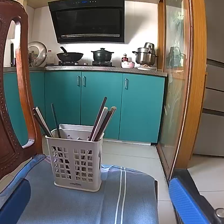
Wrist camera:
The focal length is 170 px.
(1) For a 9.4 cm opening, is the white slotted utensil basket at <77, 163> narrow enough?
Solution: no
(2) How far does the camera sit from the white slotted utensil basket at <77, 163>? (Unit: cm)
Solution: 41.6 cm
